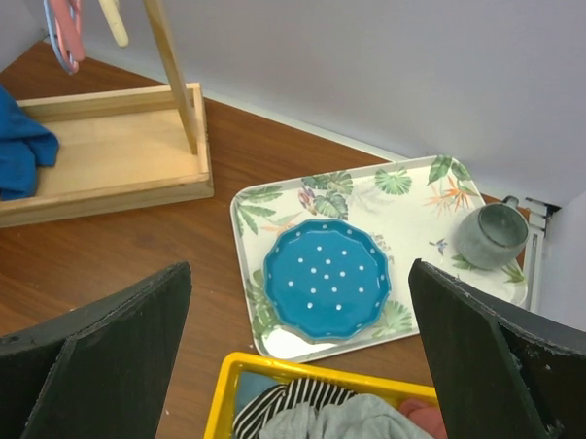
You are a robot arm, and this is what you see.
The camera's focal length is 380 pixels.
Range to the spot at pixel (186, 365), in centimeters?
54.6 centimeters

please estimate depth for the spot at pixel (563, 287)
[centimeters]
61.7 centimeters

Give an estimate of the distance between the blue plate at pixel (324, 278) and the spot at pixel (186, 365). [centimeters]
23.9 centimeters

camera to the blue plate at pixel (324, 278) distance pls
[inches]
23.6 inches

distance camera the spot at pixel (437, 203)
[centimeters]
69.0 centimeters

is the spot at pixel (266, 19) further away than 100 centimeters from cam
No

